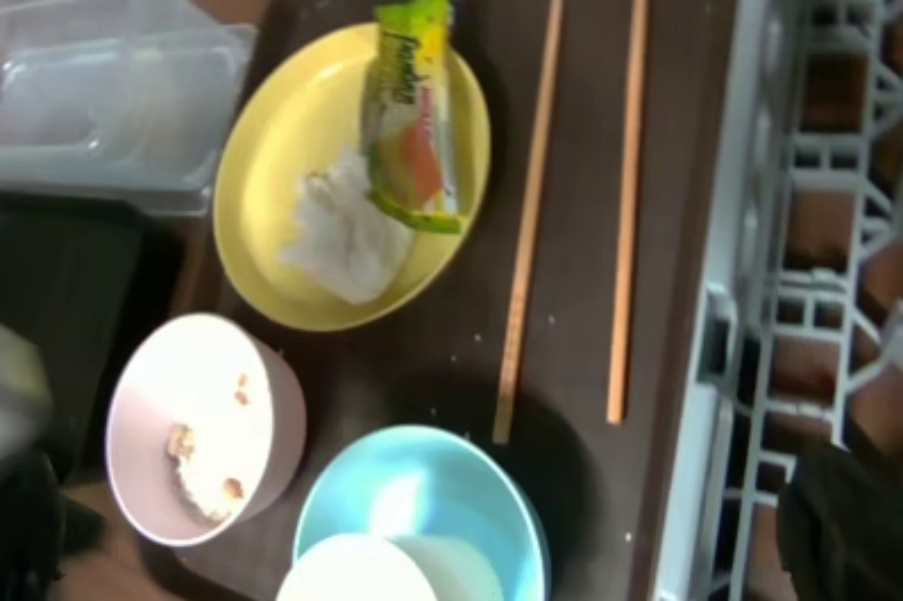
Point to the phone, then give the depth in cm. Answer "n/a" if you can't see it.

n/a

At which pixel can you see the light blue bowl, and how far away, in cm? Answer "n/a" if you can't see it.

column 461, row 495, 34 centimeters

How long is a straight line from the fingertips to the grey dishwasher rack? A rough figure will do. Answer "n/a" if you can't see it.

18 centimeters

What direction, left or right, puts the gripper in line with the yellow plate at column 284, row 144? Answer "n/a" if you can't see it.

left

